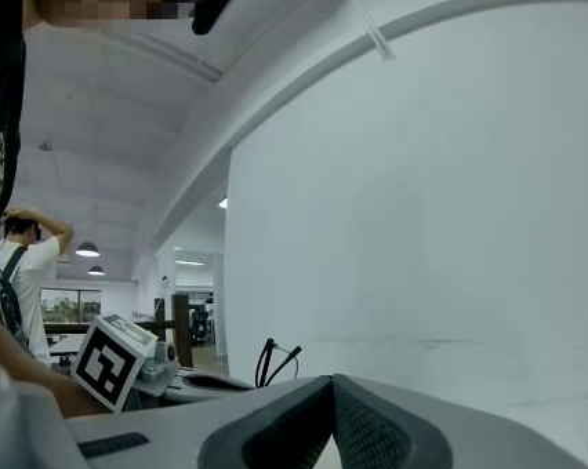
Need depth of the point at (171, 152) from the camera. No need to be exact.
317 cm
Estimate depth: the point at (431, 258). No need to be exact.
42 cm
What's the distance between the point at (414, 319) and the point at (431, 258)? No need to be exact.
15 cm
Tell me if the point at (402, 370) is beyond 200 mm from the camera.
yes
